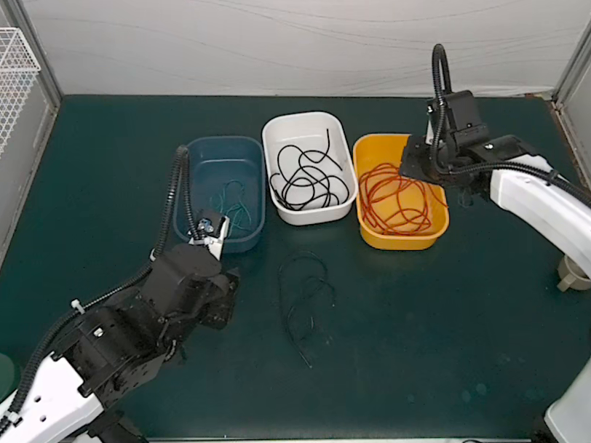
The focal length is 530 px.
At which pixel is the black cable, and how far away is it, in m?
(293, 321), 0.900 m
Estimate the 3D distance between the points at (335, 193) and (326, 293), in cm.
19.6
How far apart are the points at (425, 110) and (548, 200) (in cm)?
20.9
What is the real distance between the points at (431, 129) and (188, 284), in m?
0.39
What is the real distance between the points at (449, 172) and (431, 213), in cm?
37.7
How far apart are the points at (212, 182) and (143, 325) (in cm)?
53.9
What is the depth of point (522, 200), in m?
0.59
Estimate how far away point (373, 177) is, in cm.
108.3
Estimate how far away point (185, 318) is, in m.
0.56
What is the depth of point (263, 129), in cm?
109.2
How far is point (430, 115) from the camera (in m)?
0.72
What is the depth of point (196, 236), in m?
0.64
